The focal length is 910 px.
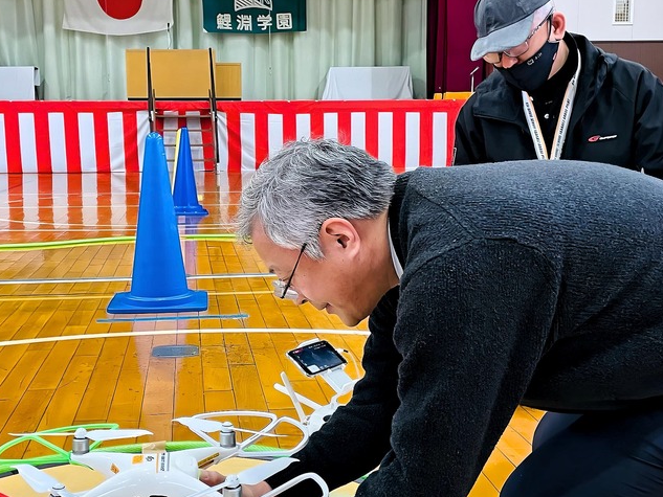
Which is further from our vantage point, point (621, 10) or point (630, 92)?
point (621, 10)

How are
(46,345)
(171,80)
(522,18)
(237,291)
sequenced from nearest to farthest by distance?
(522,18) → (46,345) → (237,291) → (171,80)

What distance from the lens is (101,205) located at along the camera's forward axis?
8093 millimetres

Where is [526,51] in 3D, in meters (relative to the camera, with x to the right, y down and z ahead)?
(0.54, -0.54, 2.56)

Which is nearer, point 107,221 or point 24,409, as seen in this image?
point 24,409

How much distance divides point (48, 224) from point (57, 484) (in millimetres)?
5492

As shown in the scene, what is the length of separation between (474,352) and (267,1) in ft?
49.1

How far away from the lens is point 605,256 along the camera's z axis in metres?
1.38

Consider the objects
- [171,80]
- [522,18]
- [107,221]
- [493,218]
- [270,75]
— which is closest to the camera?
[493,218]

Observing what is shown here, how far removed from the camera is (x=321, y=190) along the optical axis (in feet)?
4.44

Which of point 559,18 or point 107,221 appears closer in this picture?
point 559,18

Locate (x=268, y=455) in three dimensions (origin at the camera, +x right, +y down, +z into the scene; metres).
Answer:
(-0.15, 0.50, 2.19)

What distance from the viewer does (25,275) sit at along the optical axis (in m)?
4.80

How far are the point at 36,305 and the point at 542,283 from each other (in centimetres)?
324

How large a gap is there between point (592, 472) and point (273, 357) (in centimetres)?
175

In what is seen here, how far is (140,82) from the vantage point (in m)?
11.8

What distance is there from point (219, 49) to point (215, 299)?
1211cm

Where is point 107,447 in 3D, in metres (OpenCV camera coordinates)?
(-0.58, 0.52, 2.34)

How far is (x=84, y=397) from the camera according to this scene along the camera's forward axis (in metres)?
2.75

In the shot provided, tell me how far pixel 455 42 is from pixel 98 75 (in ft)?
20.0

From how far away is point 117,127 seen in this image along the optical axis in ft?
37.8

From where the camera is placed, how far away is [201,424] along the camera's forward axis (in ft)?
7.03

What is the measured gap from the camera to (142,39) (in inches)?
608
